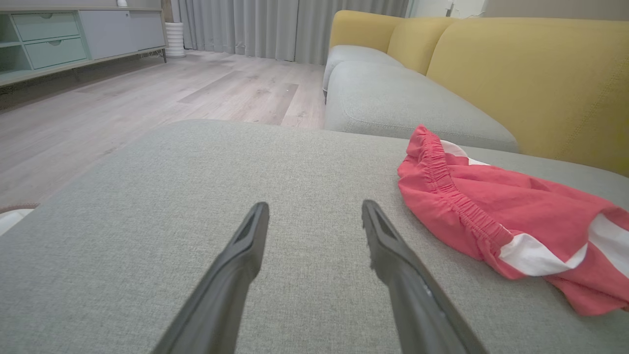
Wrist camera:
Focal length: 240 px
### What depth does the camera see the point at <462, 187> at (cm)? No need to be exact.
About 27 centimeters.

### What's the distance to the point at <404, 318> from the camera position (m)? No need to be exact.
About 0.07 meters.

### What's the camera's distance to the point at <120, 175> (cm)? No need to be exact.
About 30 centimeters.

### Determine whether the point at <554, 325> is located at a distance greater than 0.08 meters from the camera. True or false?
True.

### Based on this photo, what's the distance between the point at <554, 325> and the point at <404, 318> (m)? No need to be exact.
About 0.23 meters.

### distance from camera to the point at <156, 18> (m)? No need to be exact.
About 2.32 meters.

